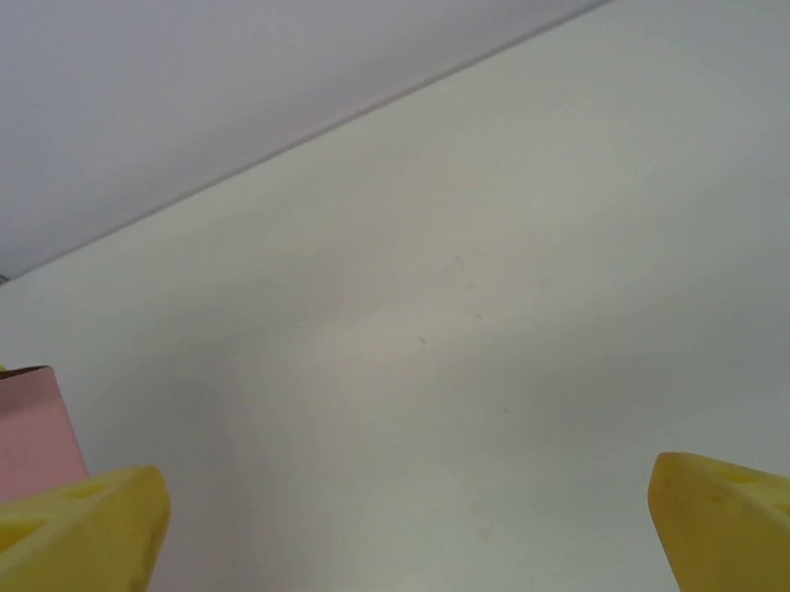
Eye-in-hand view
The pink box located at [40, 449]: still ahead of the fingertips after they advance 36 mm in the direction they face? Answer yes or no.
Yes
Would lining up on the pink box mean heading right? Answer yes or no.
No
